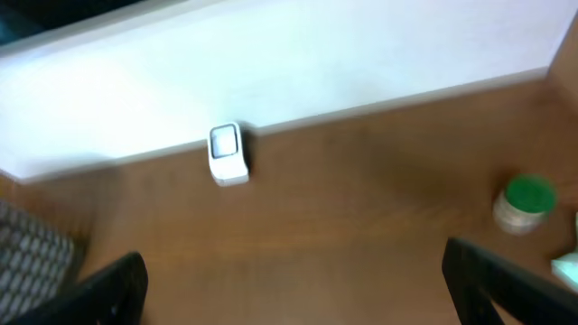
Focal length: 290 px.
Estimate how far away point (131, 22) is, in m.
0.56
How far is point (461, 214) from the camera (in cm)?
57.4
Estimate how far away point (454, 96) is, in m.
0.74
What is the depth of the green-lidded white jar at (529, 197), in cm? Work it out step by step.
Real size: about 11.0 cm
Edges: (505, 229), (544, 178)
Size in the image = sqrt((544 - 505)^2 + (229 - 178)^2) = 64 px
Distance = focal length * real size / size in the image = 290 * 11.0 / 64 = 49.8 cm
